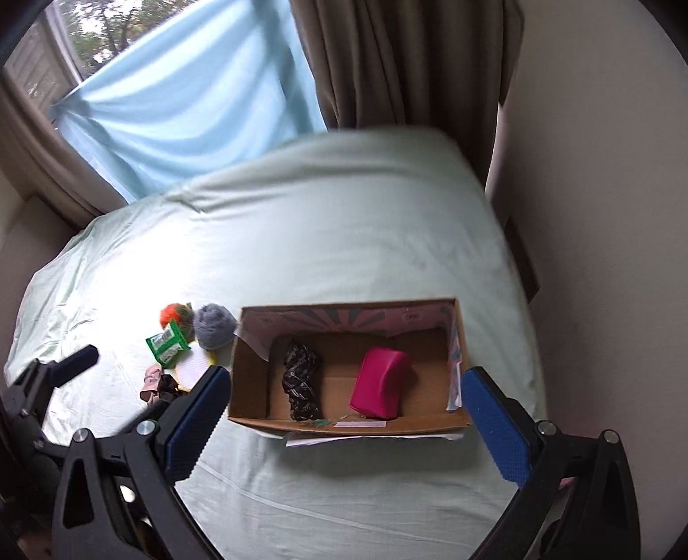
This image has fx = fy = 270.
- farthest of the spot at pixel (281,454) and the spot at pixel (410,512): the spot at pixel (281,454)
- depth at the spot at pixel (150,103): 0.690 m
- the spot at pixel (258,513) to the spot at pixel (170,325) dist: 0.393 m
